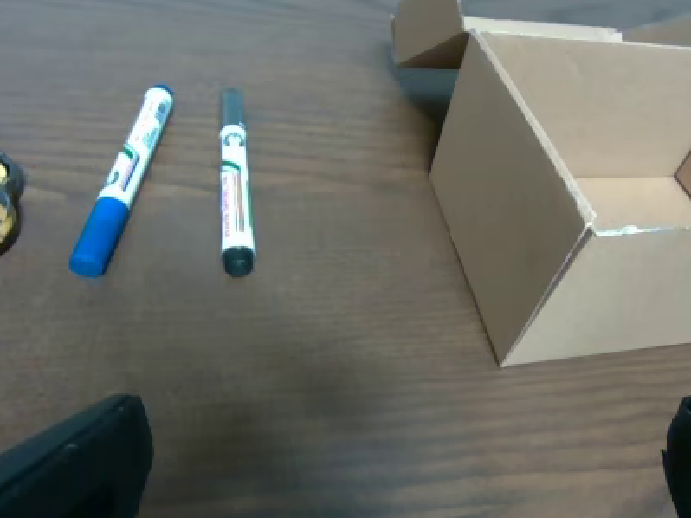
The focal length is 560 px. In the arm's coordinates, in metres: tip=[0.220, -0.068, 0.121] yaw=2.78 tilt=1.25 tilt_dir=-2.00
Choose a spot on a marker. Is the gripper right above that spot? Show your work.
Marker: at (109, 215)
Spot straight below the gripper: below the image
Gap right in the image ~ -0.117 m
Gap up in the image ~ 0.148 m
Image right, in the arm's axes = (cos(yaw), sin(yaw)) = (cos(2.78), sin(2.78)) = (-0.935, 0.354)
Image up, in the arm's axes = (-sin(yaw), cos(yaw)) = (-0.354, -0.935)
Move = gap right * image right + gap up * image up = -0.117 * (-0.935, 0.354) + 0.148 * (-0.354, -0.935) = (0.057, -0.180) m
Goal = tip + move = (0.220, -0.068) + (0.057, -0.180) = (0.277, -0.248) m
Distance to move = sqrt(0.057**2 + (-0.180)**2) = 0.189 m
Lined up (within 0.02 m)? 0.189 >= 0.02, so no
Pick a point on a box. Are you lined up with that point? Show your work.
Box: at (671, 208)
Spot straight below the gripper: below the image
Gap right in the image ~ 0.208 m
Gap up in the image ~ 0.230 m
Image right, in the arm's axes = (cos(yaw), sin(yaw)) = (cos(2.78), sin(2.78)) = (-0.935, 0.354)
Image up, in the arm's axes = (-sin(yaw), cos(yaw)) = (-0.354, -0.935)
Move = gap right * image right + gap up * image up = 0.208 * (-0.935, 0.354) + 0.230 * (-0.354, -0.935) = (-0.276, -0.141) m
Goal = tip + move = (0.220, -0.068) + (-0.276, -0.141) = (-0.056, -0.209) m
Distance to move = sqrt((-0.276)**2 + (-0.141)**2) = 0.310 m
Lined up (within 0.02 m)? 0.310 >= 0.02, so no
